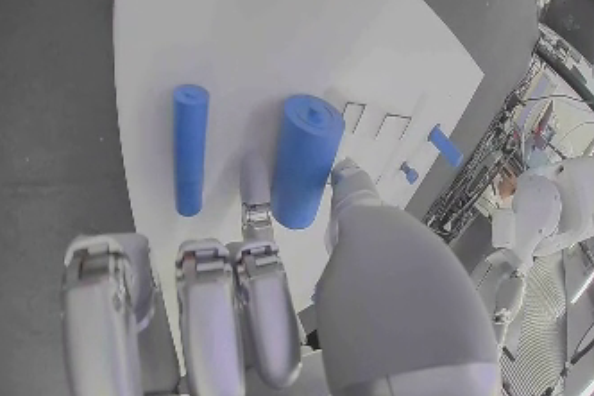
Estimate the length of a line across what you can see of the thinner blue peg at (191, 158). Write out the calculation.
Real size ~ 5.1 cm
Opposite edges: (191, 85), (191, 215)
Size in pixels = 215 - 85 = 130 px
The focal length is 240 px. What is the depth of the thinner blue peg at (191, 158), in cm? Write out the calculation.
Depth = focal length * real size / size in pixels = 240 * 5.1 / 130 = 9.4 cm
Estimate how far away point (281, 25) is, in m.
0.096
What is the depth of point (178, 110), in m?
0.081
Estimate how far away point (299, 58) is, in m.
0.112
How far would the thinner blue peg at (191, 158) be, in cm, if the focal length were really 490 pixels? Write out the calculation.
Depth = focal length * real size / size in pixels = 490 * 5.1 / 130 = 19.2 cm
